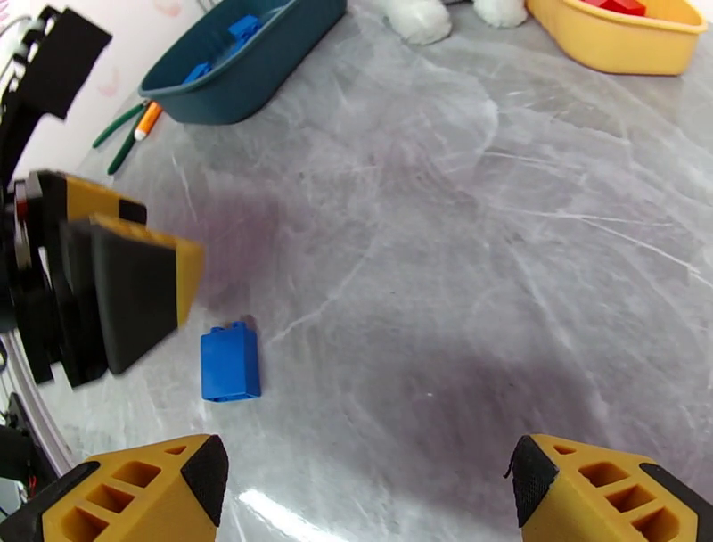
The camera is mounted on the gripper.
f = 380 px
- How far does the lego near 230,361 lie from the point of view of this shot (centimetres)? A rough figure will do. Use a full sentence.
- The z-distance from the camera to the lego near 230,361 is 19 cm.
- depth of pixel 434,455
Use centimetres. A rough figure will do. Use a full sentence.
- The camera is separated from pixel 434,455 by 16 cm.
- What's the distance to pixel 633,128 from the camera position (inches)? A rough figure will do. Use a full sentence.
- In camera coordinates, pixel 633,128 has a depth of 7 in.
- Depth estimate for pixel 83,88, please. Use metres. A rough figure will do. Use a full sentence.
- Along the camera's viewing axis, pixel 83,88 is 0.43 m out.
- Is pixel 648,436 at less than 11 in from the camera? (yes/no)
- yes
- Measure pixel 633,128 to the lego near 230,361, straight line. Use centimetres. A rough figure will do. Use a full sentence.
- The distance separating pixel 633,128 and the lego near 230,361 is roughly 30 cm.
